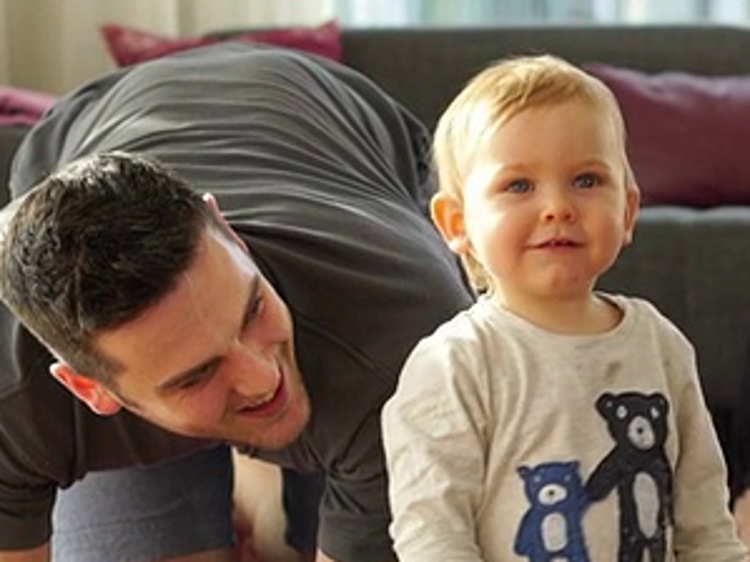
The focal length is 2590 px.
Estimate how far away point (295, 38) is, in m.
4.246
